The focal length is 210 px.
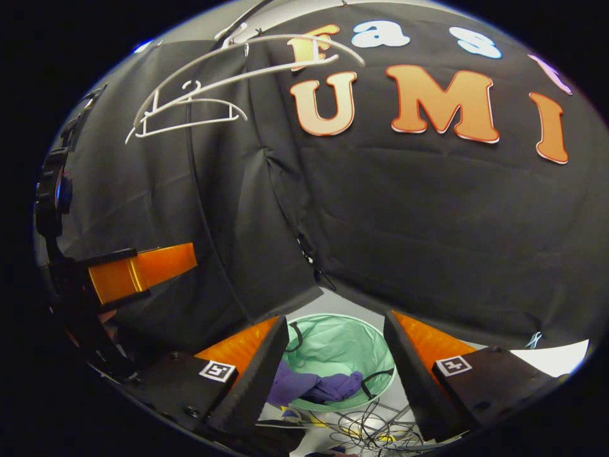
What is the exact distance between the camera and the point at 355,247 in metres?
0.971

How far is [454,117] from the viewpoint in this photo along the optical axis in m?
0.432

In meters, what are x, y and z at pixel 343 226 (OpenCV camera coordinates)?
(0.186, -0.012, 0.957)

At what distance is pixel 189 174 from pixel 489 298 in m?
1.488

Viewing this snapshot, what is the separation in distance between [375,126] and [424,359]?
78.4cm

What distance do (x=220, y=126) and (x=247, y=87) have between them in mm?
280

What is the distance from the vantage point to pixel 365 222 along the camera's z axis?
34.20 inches

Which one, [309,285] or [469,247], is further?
[309,285]

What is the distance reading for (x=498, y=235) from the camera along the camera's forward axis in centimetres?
48.2

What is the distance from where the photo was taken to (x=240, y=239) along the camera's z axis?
1.054m

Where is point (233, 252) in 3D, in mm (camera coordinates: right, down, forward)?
(-388, 147, 1055)

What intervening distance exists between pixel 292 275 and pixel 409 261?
75.3cm

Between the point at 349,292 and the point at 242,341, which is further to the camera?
the point at 349,292

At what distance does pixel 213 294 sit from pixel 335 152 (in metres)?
1.022

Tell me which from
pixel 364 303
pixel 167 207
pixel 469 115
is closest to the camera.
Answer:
pixel 469 115

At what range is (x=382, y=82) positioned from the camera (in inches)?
20.45

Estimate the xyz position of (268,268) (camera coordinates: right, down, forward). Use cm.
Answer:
(-22.3, 26.7, 118.7)

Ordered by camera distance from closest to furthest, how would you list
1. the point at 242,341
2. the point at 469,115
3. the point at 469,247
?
the point at 242,341 < the point at 469,115 < the point at 469,247

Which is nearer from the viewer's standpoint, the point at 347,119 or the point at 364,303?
the point at 347,119

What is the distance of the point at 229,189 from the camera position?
3.111ft

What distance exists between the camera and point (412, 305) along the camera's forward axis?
893 millimetres

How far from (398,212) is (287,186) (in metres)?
0.595

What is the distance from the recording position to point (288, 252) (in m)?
1.233
